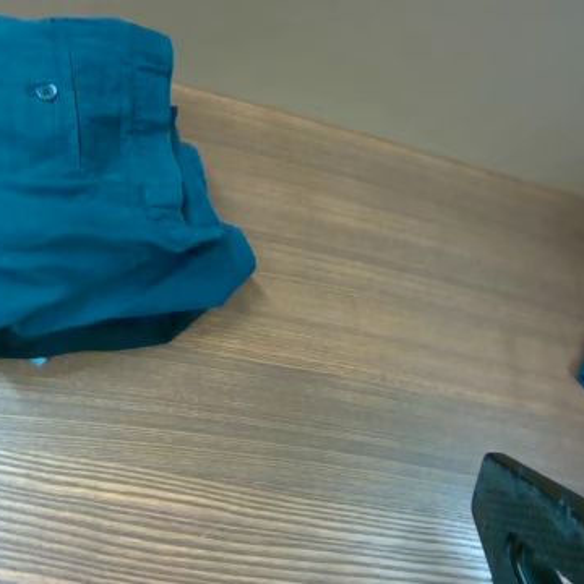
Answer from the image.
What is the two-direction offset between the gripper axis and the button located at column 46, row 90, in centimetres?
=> Left 14 centimetres / up 3 centimetres.
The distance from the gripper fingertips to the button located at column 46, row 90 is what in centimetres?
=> 40 centimetres.
